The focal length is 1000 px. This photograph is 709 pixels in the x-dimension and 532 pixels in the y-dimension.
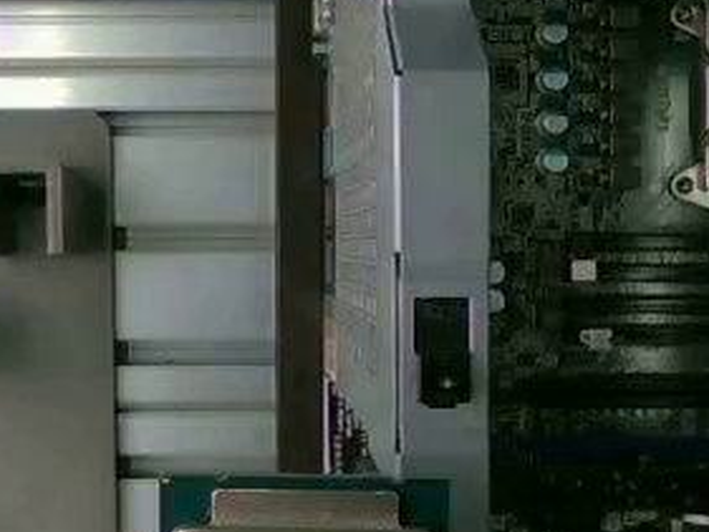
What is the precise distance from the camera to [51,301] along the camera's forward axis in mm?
332

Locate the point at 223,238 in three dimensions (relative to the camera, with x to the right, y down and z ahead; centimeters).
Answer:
(-4.6, -1.0, 34.2)

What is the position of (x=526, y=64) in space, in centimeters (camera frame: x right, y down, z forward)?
(5.5, -6.6, 33.6)

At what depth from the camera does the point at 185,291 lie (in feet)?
1.120

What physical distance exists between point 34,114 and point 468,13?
19.0 cm

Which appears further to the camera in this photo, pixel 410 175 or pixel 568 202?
pixel 568 202

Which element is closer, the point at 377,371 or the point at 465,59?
the point at 465,59

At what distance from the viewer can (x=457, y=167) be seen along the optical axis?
180mm

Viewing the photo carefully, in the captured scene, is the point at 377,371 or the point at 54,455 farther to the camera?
the point at 54,455

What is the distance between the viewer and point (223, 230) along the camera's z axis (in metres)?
0.342

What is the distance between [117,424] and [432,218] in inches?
7.71

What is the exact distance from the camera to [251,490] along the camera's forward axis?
15.6 centimetres

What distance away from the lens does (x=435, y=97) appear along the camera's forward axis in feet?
0.587

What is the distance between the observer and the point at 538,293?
1.104 feet

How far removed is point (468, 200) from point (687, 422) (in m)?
0.195

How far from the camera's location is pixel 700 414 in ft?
1.122

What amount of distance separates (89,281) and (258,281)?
58 mm

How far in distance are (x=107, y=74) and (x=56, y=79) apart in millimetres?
17

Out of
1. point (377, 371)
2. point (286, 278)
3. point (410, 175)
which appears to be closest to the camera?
point (410, 175)

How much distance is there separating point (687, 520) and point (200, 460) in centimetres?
15.7

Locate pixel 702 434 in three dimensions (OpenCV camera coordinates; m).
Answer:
(0.114, 0.056, 0.342)

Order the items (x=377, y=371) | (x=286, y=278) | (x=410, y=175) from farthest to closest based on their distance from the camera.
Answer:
1. (x=286, y=278)
2. (x=377, y=371)
3. (x=410, y=175)

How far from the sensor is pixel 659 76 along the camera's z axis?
0.339 metres
